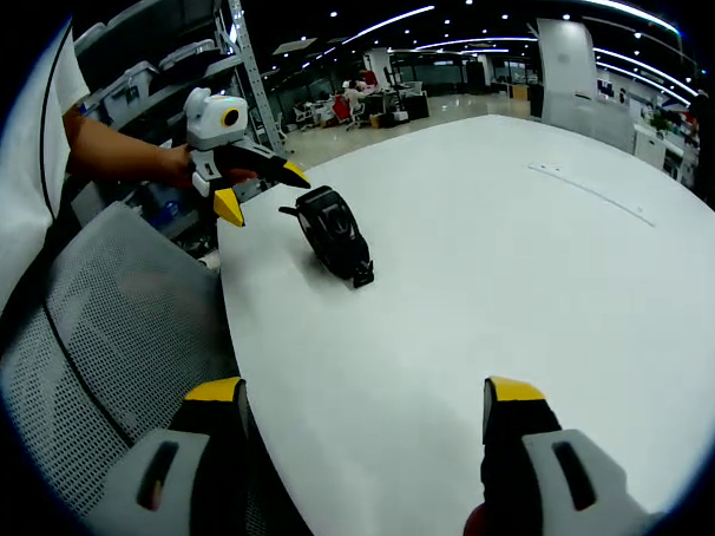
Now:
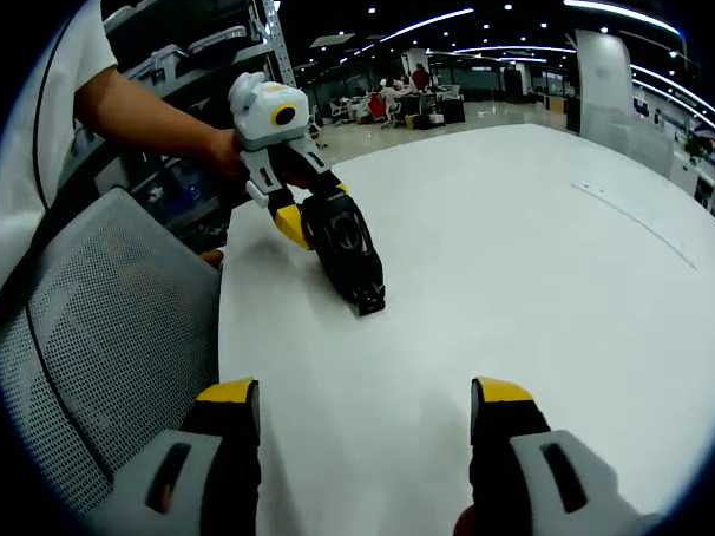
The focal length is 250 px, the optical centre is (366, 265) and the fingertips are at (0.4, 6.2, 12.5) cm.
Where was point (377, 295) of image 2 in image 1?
[366, 269]
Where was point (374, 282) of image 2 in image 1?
[363, 260]
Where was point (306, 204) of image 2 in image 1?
[300, 201]
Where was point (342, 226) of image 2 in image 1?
[334, 215]
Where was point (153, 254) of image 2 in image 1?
[157, 260]
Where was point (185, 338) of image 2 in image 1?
[198, 334]
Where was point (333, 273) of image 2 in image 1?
[327, 255]
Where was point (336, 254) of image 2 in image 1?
[330, 239]
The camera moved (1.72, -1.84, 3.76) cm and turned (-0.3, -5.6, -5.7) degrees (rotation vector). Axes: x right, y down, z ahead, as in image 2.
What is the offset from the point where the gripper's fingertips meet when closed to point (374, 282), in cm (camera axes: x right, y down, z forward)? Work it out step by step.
Same point in image 1: (363, 260)
Lens distortion: small
Without the rotation = (363, 260) rotated by (0.3, 5.6, 5.7) degrees = (388, 260)
Disparity in y = 260 - 282 = -22 px
Pixels from centre = 260 - 265 = -5 px
Depth = (focal length × move down - pixels from centre × move ahead) / disparity = (250 × (-1.84) - (-5) × 3.76) / (-22) = (-460 - (-18.8)) / (-22) = -441.2 / (-22) = 20.1 cm
Right of the camera = (x - centre x) × depth / focal length = (374 - 366) × 20.1 / 250 = 0.6 cm
Down from the camera = (y - centre y) × depth / focal length = (282 - 265) × 20.1 / 250 = 1.4 cm
Offset = (right, down, depth) - fingertips = (0.6, 1.4, 20.1) - (0.4, 6.2, 12.5) = (0.2, -4.8, 7.6) cm
Between the fingers? no
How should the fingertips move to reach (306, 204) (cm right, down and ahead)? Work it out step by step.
Same point in image 1: (300, 201)
Lens distortion: small
Without the rotation = (300, 201) rotated by (0.3, 5.6, 5.7) degrees = (332, 196)
Disparity in x = 332 - 306 = 26 px
Pixels from centre = 332 - 366 = -34 px
Depth = (focal length × move right - pixels from centre × move ahead) / disparity = (250 × 1.72 - (-34) × 3.76) / 26 = (430 - (-127.84)) / 26 = 557.84 / 26 = 21.5 cm
Right of the camera ≈ -5.4 cm
Down from the camera ≈ -5.4 cm
Offset = (right, down, depth) - fingertips = (-5.4, -5.4, 21.5) - (0.4, 6.2, 12.5) = (-5.8, -11.6, 9.0) cm
Between the fingers? no
